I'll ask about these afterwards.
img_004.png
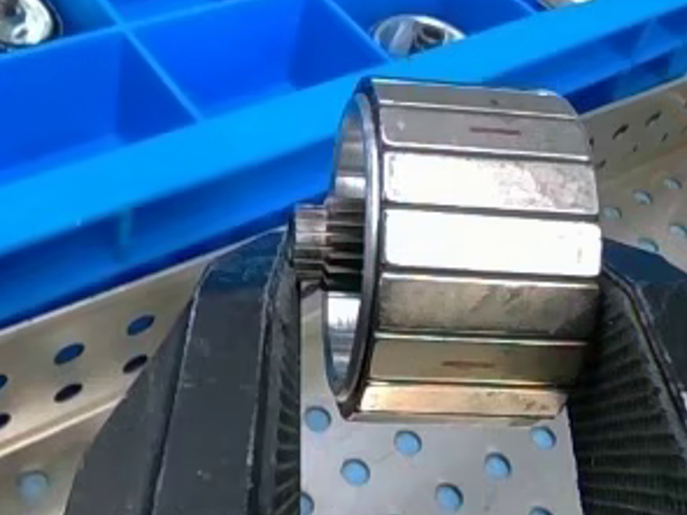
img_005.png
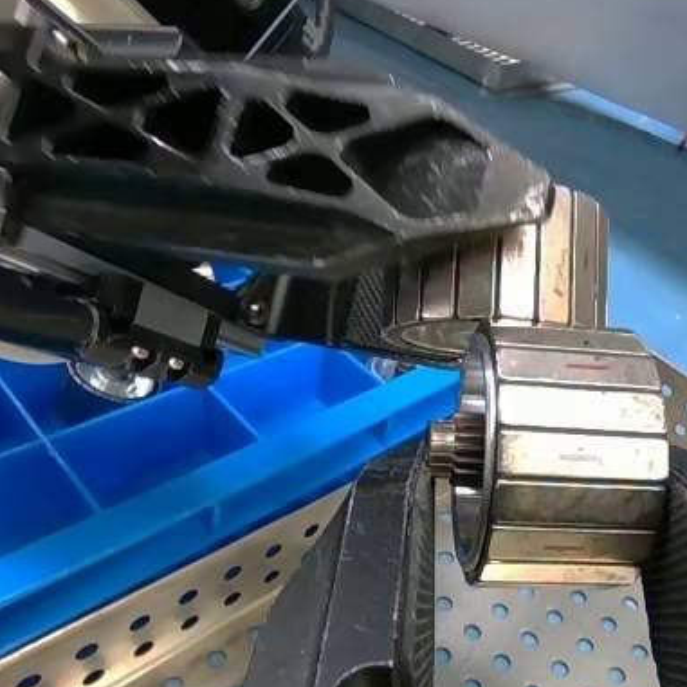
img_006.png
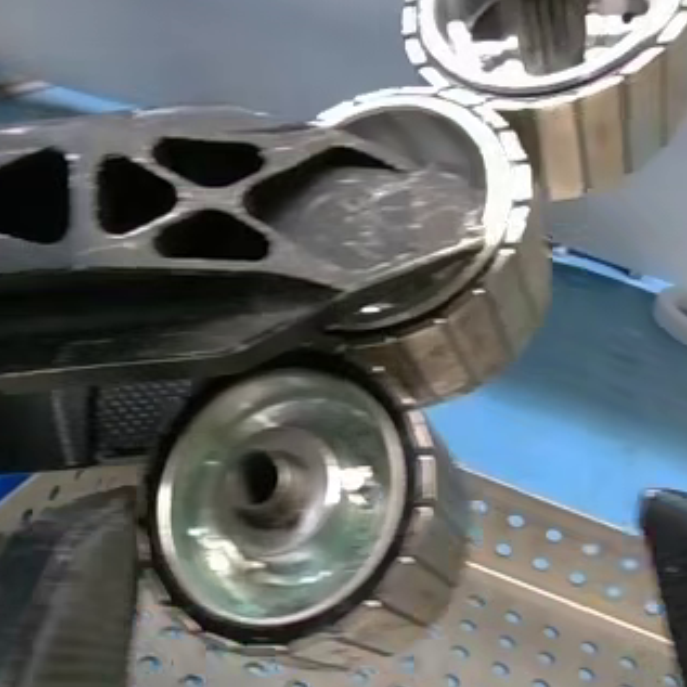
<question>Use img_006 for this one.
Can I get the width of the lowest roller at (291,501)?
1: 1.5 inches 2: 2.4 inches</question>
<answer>1: 1.5 inches</answer>
